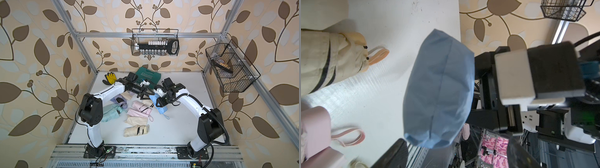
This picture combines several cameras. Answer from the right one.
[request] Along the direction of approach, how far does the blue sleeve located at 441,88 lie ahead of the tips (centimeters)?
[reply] about 0.8 cm
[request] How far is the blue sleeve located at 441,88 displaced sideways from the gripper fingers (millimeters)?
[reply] left by 11 mm
